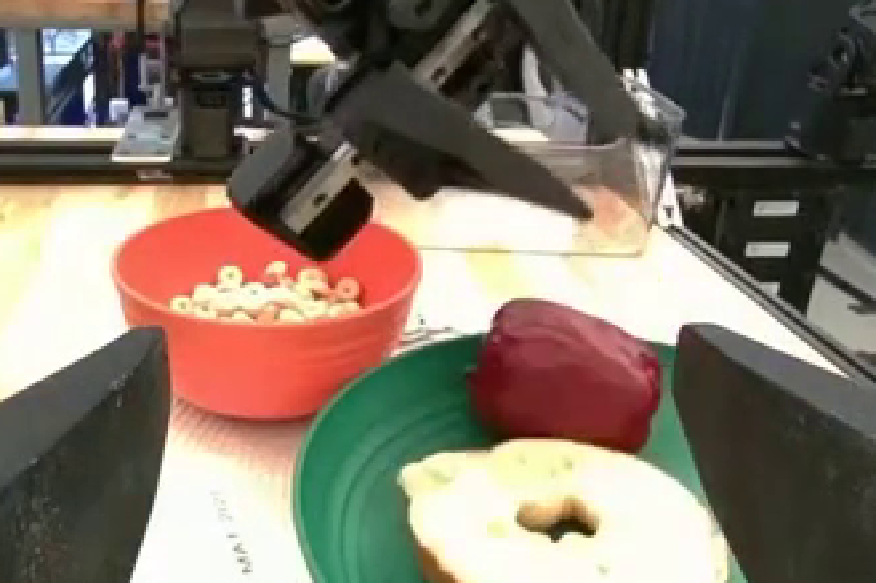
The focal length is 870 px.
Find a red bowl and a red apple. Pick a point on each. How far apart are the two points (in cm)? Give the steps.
Red bowl: at (259, 355), depth ≈ 36.2 cm
Red apple: at (568, 371), depth ≈ 35.6 cm
Offset in the image plane ≈ 12.8 cm
Depth offset = 36.2 − 35.6 = 0.6 cm
Total distance = √(offset in the image plane² + depth offset²) = √(12.8² + 0.6²) = 12.8 cm
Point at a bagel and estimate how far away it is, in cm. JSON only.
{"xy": [568, 544], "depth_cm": 29.2}
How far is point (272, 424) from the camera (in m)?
0.410
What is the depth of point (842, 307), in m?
2.974
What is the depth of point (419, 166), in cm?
29.2
